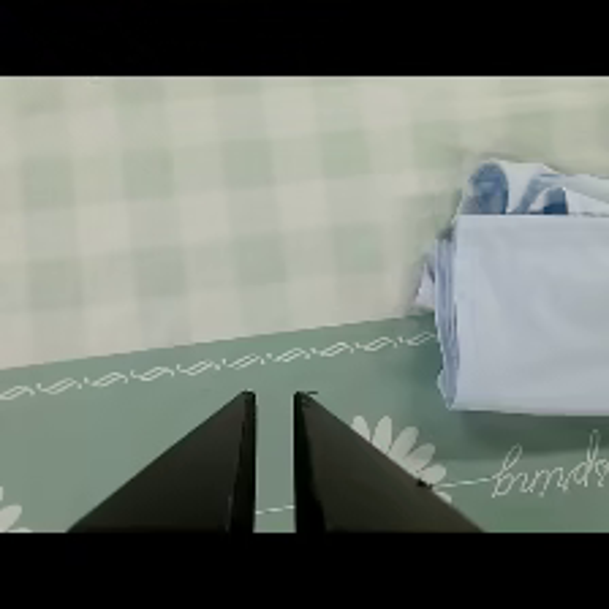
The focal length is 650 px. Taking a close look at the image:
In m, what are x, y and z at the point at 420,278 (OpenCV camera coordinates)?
(0.108, -0.029, 0.519)

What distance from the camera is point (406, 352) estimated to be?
512mm

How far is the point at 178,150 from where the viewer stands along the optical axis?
51.6cm

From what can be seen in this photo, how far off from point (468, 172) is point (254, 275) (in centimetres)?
19.5

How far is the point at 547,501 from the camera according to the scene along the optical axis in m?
0.505

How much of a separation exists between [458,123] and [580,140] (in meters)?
0.104

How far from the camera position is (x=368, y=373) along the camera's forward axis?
0.507m

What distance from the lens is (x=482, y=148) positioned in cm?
53.5

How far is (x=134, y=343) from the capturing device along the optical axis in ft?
1.631

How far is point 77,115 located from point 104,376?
8.12 inches

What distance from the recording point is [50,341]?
49.3cm

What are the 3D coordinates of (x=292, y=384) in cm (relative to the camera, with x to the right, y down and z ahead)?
(0.7, 5.4, 50.3)

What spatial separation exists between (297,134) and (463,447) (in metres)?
0.279

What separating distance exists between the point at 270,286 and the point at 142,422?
0.142 m

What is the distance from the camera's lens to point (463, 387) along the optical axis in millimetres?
444

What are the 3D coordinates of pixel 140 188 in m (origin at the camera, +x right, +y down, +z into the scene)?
(-0.112, -0.099, 0.511)

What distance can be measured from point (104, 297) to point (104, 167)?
103 mm

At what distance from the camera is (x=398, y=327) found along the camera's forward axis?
51.3cm
